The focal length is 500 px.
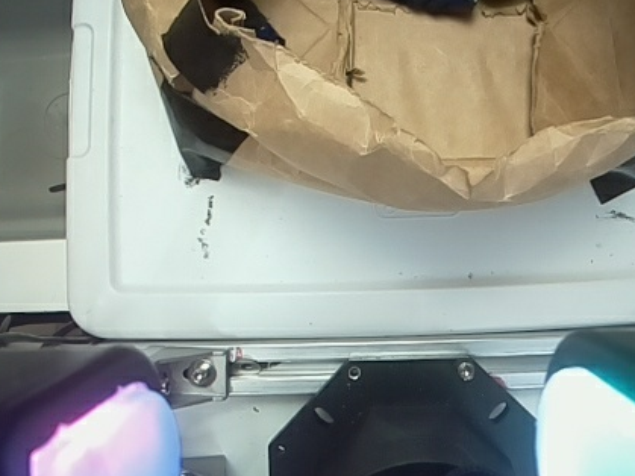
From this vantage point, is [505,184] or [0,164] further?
[0,164]

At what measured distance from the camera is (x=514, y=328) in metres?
0.28

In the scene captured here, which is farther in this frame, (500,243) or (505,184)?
(500,243)

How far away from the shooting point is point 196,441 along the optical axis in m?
0.29

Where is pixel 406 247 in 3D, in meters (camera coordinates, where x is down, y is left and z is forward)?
(0.006, -0.050, 0.281)

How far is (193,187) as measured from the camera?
0.29 m

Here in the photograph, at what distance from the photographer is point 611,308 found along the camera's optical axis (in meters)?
0.27

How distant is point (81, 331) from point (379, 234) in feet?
0.62

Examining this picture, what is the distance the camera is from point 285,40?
286mm

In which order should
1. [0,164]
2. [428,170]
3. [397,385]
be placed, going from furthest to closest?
[0,164], [397,385], [428,170]

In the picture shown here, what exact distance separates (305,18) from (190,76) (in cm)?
13.1

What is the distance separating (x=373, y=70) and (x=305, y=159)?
0.12 meters

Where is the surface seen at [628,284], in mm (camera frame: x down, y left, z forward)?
(27, -174, 270)

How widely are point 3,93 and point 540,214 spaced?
0.40m

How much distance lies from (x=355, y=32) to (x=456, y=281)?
154 millimetres

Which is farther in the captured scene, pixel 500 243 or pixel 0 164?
pixel 0 164

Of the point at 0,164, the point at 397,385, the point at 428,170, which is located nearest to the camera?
the point at 428,170

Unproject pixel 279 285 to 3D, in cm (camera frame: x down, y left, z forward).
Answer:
(2.7, 2.2, 28.7)

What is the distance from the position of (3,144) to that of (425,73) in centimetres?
32.1

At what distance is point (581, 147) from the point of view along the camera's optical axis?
16.1 cm

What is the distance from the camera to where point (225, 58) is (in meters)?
0.17

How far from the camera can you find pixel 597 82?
0.27 metres

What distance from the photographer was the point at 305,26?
0.933 feet
